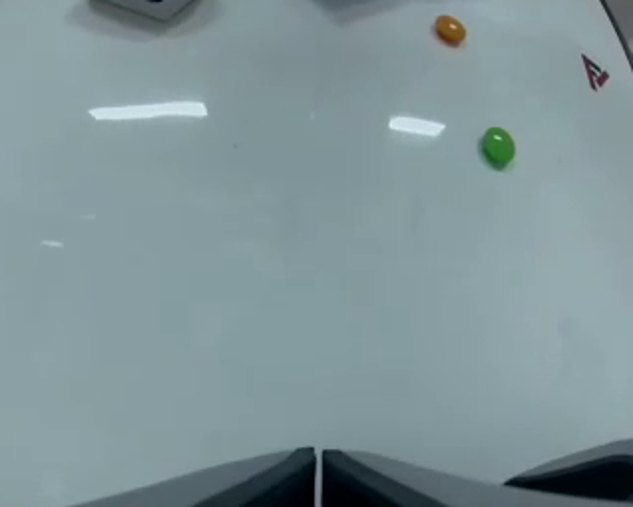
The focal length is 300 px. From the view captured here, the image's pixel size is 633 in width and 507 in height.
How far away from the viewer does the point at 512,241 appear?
0.210 m

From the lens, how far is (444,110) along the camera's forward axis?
0.220 metres

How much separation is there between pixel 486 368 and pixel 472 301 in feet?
0.170

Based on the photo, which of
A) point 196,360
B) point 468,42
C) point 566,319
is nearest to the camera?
point 196,360

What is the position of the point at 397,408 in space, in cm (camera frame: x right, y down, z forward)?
(5.4, 10.1, 17.6)

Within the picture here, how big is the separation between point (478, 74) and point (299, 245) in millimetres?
224

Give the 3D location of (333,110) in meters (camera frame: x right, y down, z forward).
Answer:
(0.012, -0.101, 0.205)

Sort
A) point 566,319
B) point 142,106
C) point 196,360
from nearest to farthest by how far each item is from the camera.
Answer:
1. point 196,360
2. point 142,106
3. point 566,319

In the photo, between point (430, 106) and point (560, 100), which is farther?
point (560, 100)

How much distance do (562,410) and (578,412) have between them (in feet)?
0.086

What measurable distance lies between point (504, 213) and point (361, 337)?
14.8 cm

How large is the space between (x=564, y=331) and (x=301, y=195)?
0.241 metres

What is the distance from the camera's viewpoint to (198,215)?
0.591 ft

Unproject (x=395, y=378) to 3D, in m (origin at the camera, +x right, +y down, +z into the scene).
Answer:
(0.051, 0.080, 0.180)

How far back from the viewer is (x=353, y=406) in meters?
0.173

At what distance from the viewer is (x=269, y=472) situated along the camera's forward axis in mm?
76

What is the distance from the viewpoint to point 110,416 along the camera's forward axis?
0.494ft

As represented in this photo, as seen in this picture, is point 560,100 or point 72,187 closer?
point 72,187

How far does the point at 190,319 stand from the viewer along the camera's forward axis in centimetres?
16.9

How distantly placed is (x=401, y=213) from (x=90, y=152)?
0.215 m

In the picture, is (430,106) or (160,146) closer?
(160,146)

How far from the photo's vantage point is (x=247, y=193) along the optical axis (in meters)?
0.187

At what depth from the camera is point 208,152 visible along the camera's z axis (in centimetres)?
18.8
